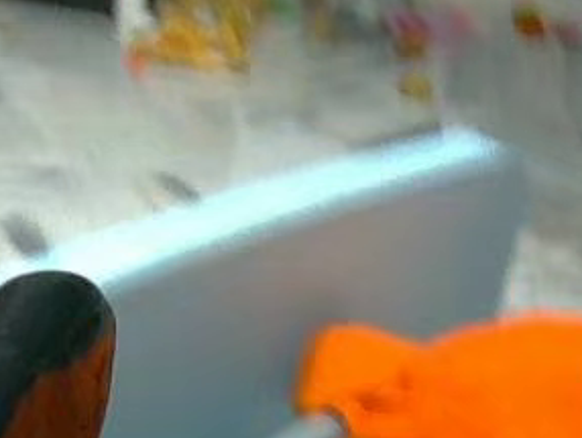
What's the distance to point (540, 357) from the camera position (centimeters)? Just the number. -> 32.1
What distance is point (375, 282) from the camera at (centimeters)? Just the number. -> 37.2
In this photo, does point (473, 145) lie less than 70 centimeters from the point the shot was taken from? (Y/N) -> Y.
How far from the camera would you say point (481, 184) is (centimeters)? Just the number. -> 39.1
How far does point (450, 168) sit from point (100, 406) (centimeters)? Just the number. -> 29.1
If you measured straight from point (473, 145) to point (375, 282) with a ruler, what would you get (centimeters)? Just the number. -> 8.1
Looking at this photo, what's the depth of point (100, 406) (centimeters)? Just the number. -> 9.9
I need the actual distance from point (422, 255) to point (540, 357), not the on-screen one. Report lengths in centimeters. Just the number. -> 8.3
